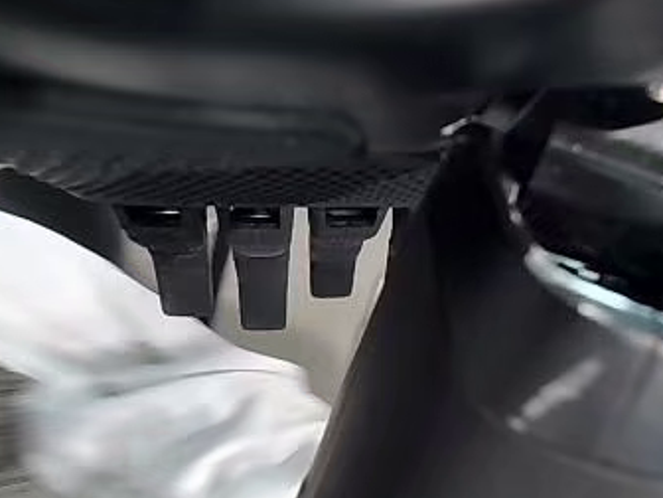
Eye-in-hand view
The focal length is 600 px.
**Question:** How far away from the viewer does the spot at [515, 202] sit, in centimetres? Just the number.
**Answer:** 6.5

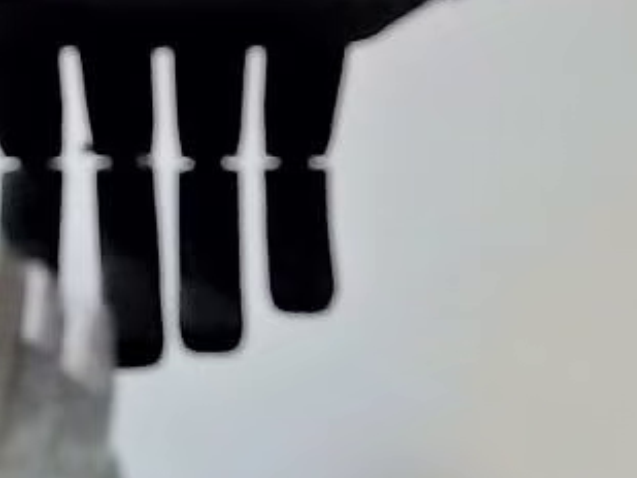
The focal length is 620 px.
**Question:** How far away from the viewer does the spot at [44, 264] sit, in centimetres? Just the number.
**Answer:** 9.3

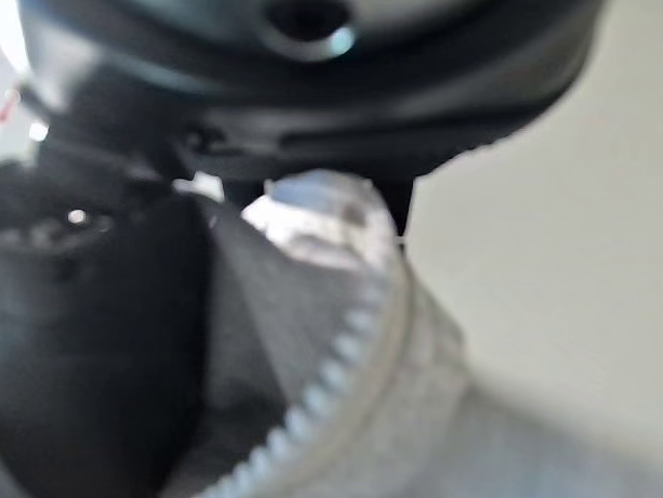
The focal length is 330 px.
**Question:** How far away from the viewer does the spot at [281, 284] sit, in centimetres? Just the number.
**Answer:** 6.2

